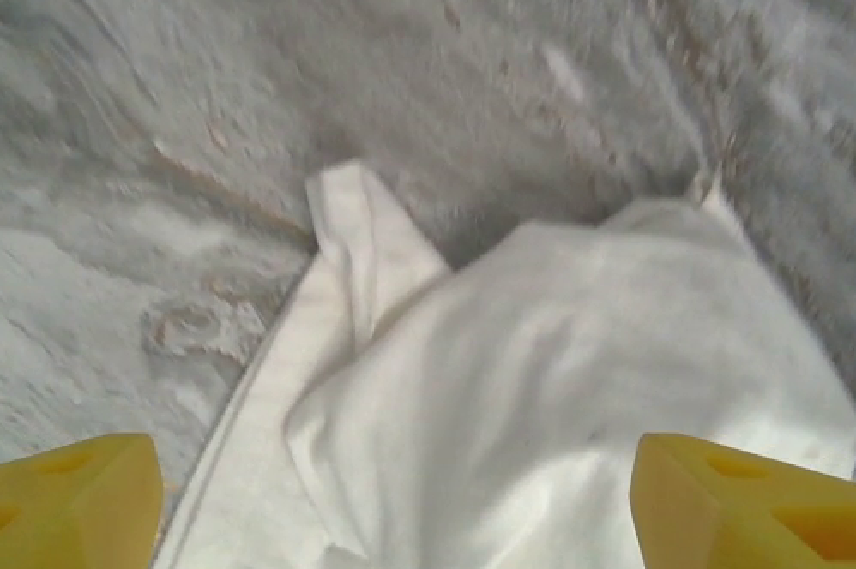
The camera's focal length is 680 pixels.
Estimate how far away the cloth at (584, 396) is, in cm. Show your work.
Physical size: about 23.8 cm
Endpoints: (236, 395), (847, 398)
Size in the image = sqrt((847 - 236)^2 + (398 - 395)^2) = 611 px
Depth = focal length * physical size / size in the image = 680 * 23.8 / 611 = 26.5 cm
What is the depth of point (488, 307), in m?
0.263
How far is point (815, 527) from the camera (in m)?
0.070
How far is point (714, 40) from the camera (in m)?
0.366
